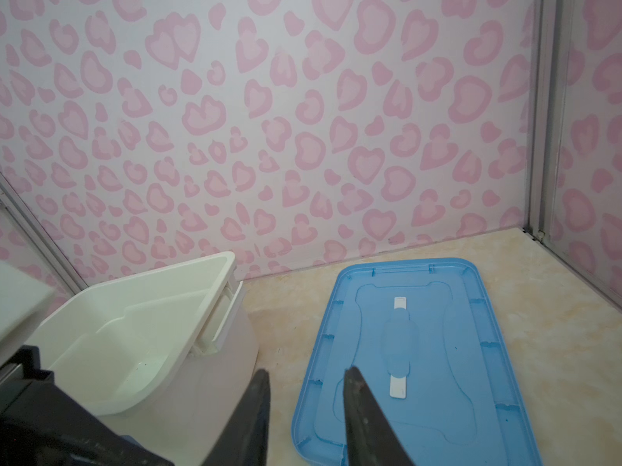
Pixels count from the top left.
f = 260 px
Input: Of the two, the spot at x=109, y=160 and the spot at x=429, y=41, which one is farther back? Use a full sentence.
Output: When the spot at x=109, y=160 and the spot at x=429, y=41 are compared by camera distance, the farther is the spot at x=109, y=160.
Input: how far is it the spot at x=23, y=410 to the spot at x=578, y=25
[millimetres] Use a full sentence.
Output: The vector from the spot at x=23, y=410 to the spot at x=578, y=25 has a length of 676 millimeters.
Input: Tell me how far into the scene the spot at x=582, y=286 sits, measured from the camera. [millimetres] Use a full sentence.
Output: The photo places the spot at x=582, y=286 at a depth of 376 millimeters.
